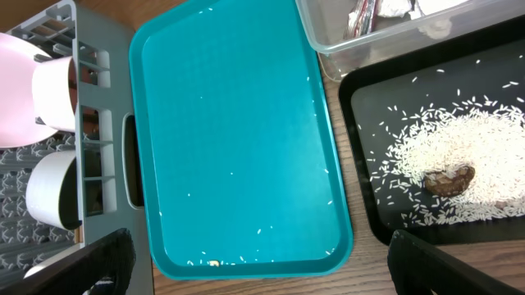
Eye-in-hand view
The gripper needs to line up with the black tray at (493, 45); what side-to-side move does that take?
Right by 230 mm.
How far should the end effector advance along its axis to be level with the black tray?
Approximately 210 mm.
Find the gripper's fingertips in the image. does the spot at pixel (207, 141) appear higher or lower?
Higher.
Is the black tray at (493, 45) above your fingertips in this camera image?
Yes.
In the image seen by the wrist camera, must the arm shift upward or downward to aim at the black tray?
Up.
